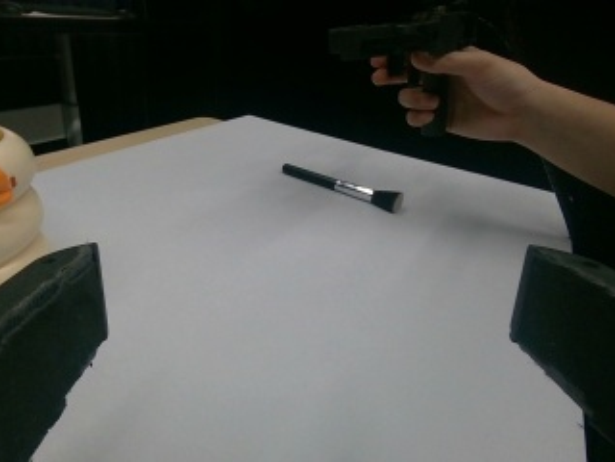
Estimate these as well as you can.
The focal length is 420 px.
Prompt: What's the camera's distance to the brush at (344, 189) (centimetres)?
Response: approximately 47.7 cm

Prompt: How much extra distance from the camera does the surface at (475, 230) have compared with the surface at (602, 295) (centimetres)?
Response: approximately 37.2 cm

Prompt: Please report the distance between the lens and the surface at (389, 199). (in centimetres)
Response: approximately 45.0 cm

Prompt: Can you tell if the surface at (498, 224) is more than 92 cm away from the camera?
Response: no

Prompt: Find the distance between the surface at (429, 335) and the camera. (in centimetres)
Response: approximately 28.9 cm

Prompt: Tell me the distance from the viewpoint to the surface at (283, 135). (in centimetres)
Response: approximately 64.2 cm

